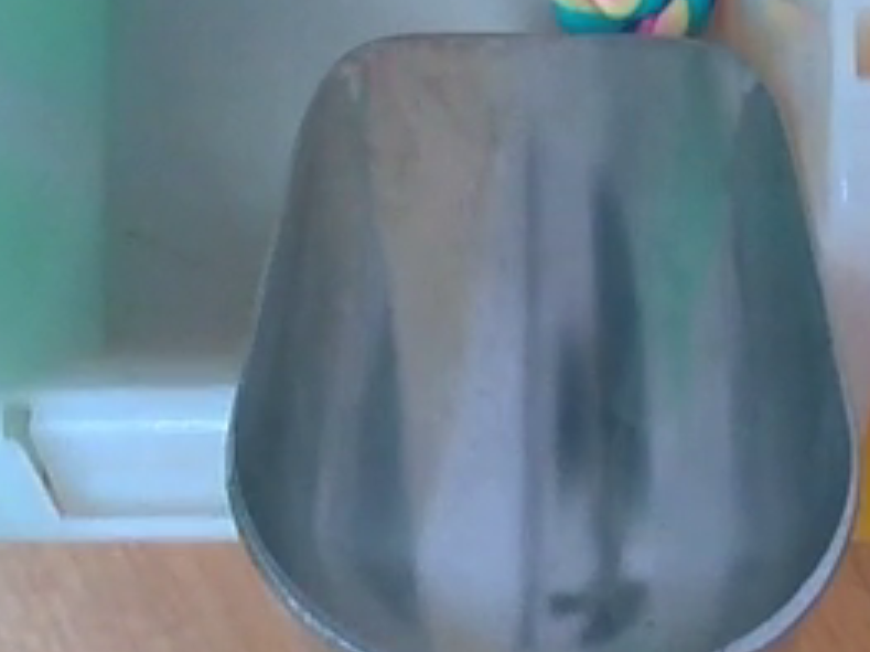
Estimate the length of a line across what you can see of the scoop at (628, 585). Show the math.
Actual span ≈ 4.5 cm
Edge pixels: (272, 585), (822, 585)
Span in pixels = 822 - 272 = 550 px
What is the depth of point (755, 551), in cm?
10.9
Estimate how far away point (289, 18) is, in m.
0.210
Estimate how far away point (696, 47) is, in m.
0.154
